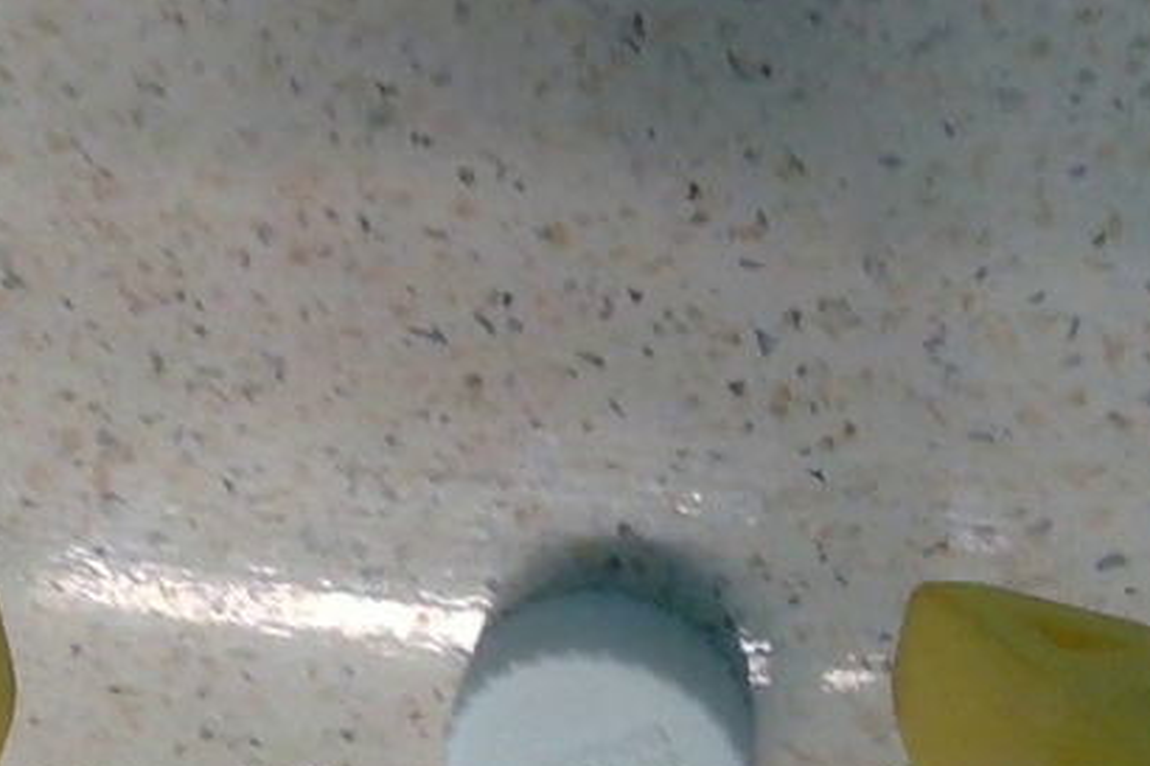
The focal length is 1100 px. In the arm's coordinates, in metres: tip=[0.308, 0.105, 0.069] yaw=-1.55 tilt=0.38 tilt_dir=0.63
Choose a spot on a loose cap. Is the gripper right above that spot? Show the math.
Loose cap: at (601, 750)
Going straight down, the gripper lands at: (544, 422)
Offset right in the picture ~ 0.009 m
Offset up in the picture ~ -0.040 m
Picture right, in the arm's axes = (cos(yaw), sin(yaw)) = (cos(-1.55), sin(-1.55)) = (0.021, -1.000)
Picture up, in the arm's axes = (-sin(yaw), cos(yaw)) = (1.000, 0.021)
Move = offset right * picture right + offset up * picture up = 0.009 * (0.021, -1.000) + (-0.040) * (1.000, 0.021) = (-0.040, -0.010) m
Target = tip + move = (0.308, 0.105) + (-0.040, -0.010) = (0.268, 0.095) m
Length of the move = sqrt((-0.040)**2 + (-0.010)**2) = 0.041 m
Lined up (within 0.02 m)? 0.041 >= 0.02, so no
